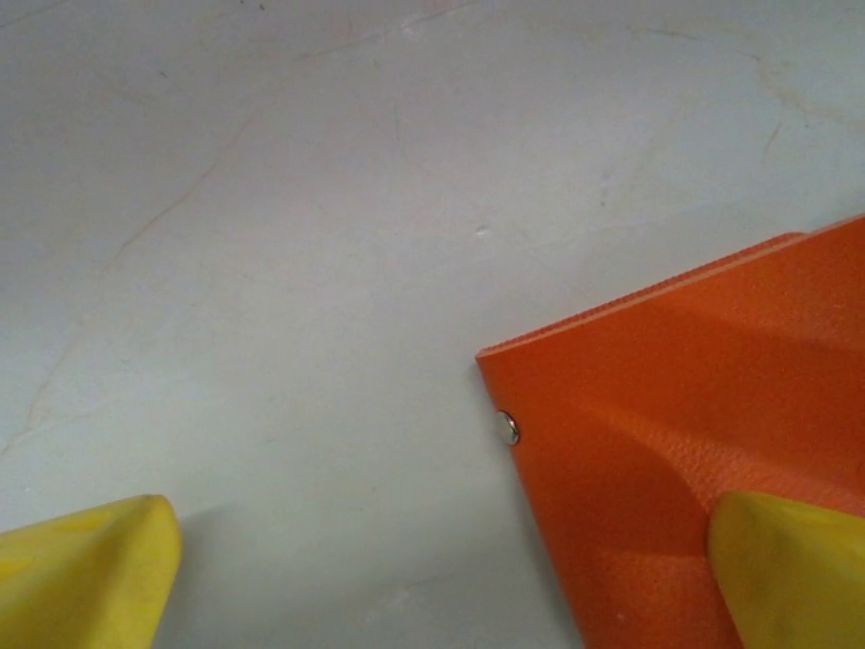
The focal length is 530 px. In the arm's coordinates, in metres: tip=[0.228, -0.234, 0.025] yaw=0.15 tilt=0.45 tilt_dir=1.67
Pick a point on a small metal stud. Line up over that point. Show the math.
Small metal stud: at (508, 429)
Going straight down, the gripper lands at: (440, 500)
Gap right in the picture ≈ 0.012 m
Gap up in the picture ≈ 0.015 m
Picture right, in the arm's axes = (cos(yaw), sin(yaw)) = (cos(0.15), sin(0.15)) = (0.989, 0.149)
Picture up, in the arm's axes = (-sin(yaw), cos(yaw)) = (-0.149, 0.989)
Move = gap right × picture right + gap up × picture up = 0.012 × (0.989, 0.149) + 0.015 × (-0.149, 0.989) = (0.010, 0.017) m
Goal = tip + move = (0.228, -0.234) + (0.010, 0.017) = (0.238, -0.217) m
Distance to move = √(0.010² + 0.017²) = 0.01972 m
Lined up before moving (within 0.02 m)? 0.01972 < 0.02, so yes
